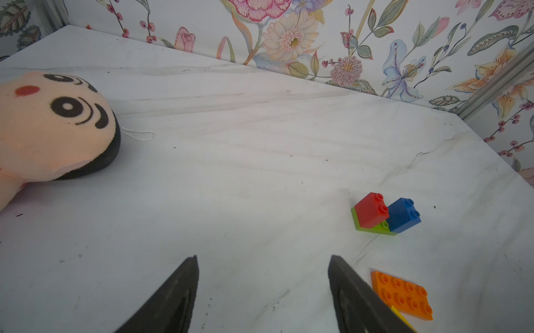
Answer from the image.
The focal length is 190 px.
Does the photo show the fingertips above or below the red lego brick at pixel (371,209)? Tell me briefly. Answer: In the photo, the fingertips are below the red lego brick at pixel (371,209).
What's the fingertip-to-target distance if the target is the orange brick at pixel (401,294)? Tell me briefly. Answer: Looks like 22.0 centimeters.
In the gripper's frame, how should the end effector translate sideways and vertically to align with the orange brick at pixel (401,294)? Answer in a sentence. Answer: It's 15.9 centimeters right and 13.8 centimeters down.
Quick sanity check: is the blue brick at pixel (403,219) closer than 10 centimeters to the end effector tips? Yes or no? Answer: no
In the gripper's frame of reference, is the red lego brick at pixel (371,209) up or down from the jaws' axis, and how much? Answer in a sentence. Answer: Go 7.4 centimeters down.
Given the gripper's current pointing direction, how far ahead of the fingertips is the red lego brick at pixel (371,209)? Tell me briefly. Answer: 12.9 centimeters from the fingertips.
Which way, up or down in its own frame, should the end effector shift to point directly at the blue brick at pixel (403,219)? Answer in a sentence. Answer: The gripper should go down.
